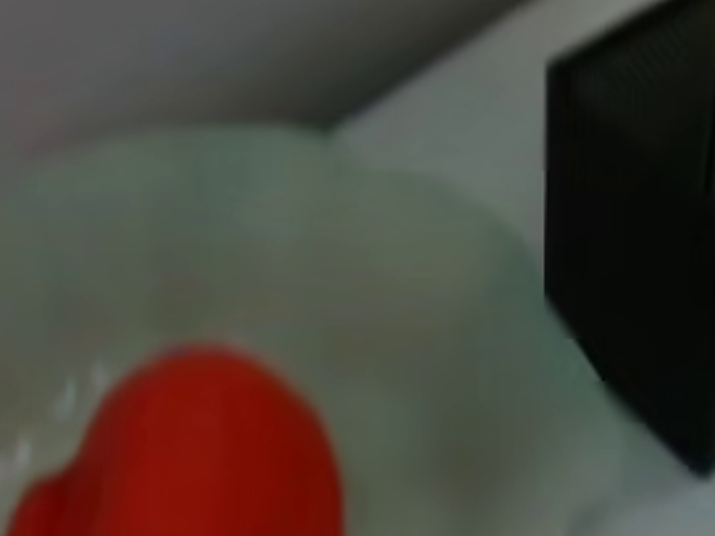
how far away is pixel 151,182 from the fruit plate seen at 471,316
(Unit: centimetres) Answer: 10.0 centimetres or so.
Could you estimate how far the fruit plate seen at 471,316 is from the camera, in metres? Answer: 0.444 metres from the camera.
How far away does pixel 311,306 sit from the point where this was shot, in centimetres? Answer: Pixel 311,306 sits about 47.4 centimetres away.
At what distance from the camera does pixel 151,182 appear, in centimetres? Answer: I'd say 46.4 centimetres.
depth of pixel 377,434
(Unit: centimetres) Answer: The depth is 46.1 centimetres.
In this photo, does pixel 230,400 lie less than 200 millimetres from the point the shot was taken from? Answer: No
